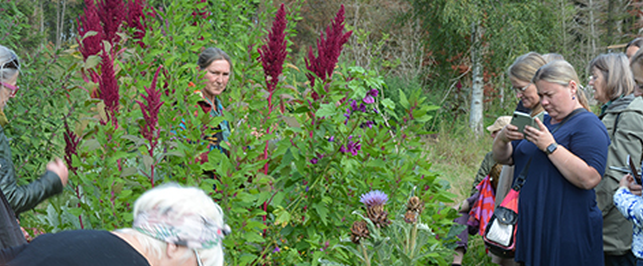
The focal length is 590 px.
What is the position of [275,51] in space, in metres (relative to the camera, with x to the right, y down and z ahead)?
(-0.18, -0.31, 2.26)

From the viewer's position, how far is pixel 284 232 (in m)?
2.37

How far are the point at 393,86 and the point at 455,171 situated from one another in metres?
2.53

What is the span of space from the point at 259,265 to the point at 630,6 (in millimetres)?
20939

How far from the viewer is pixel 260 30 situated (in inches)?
170

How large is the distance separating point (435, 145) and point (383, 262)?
6946mm

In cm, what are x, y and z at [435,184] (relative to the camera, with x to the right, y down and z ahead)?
(51, 23, 265)

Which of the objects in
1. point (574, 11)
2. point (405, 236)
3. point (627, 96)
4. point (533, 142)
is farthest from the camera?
point (574, 11)

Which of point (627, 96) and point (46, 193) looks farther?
point (627, 96)

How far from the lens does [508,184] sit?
3467 mm

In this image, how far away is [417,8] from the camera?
11.0 meters

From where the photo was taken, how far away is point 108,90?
192 centimetres

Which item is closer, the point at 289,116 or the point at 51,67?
the point at 289,116

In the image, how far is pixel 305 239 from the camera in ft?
7.78

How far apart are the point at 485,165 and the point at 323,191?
214 centimetres

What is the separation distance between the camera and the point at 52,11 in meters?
36.2

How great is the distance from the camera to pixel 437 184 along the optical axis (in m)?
2.66

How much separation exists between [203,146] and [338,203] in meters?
0.59

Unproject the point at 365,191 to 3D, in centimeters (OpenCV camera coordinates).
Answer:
(18, 24, 240)

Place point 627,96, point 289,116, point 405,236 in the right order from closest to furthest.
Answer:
point 405,236 < point 289,116 < point 627,96

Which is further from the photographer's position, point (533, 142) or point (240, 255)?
point (533, 142)

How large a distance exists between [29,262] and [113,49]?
127 centimetres

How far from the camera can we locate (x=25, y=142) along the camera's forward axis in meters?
3.16
